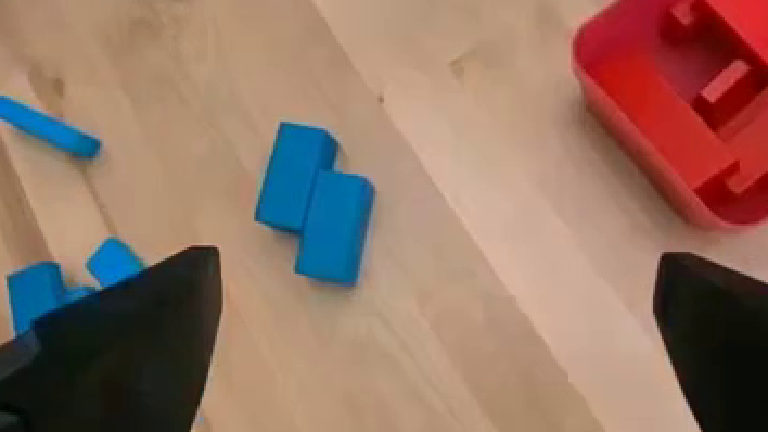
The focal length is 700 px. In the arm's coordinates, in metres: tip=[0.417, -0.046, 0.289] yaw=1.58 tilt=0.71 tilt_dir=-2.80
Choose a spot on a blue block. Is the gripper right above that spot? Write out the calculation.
Blue block: pixel (341, 202)
Spot straight below the gripper: (550, 346)
Offset right in the image ≈ -0.109 m
Offset up in the image ≈ 0.078 m
Image right, in the arm's axes = (cos(yaw), sin(yaw)) = (cos(1.58), sin(1.58)) = (-0.009, 1.000)
Image up, in the arm's axes = (-sin(yaw), cos(yaw)) = (-1.000, -0.009)
Move = offset right × image right + offset up × image up = -0.109 × (-0.009, 1.000) + 0.078 × (-1.000, -0.009) = (-0.077, -0.110) m
Goal = tip + move = (0.417, -0.046) + (-0.077, -0.110) = (0.340, -0.156) m
Length of the move = √((-0.077)² + (-0.110)²) = 0.134 m
Lined up (within 0.02 m)? 0.134 ≥ 0.02, so no
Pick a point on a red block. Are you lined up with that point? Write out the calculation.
Red block: pixel (688, 146)
Spot straight below the gripper: (550, 346)
Offset right in the image ≈ 0.074 m
Offset up in the image ≈ 0.091 m
Image right, in the arm's axes = (cos(yaw), sin(yaw)) = (cos(1.58), sin(1.58)) = (-0.009, 1.000)
Image up, in the arm's axes = (-sin(yaw), cos(yaw)) = (-1.000, -0.009)
Move = offset right × image right + offset up × image up = 0.074 × (-0.009, 1.000) + 0.091 × (-1.000, -0.009) = (-0.092, 0.073) m
Goal = tip + move = (0.417, -0.046) + (-0.092, 0.073) = (0.325, 0.027) m
Length of the move = √((-0.092)² + 0.073²) = 0.117 m
Lined up (within 0.02 m)? 0.117 ≥ 0.02, so no
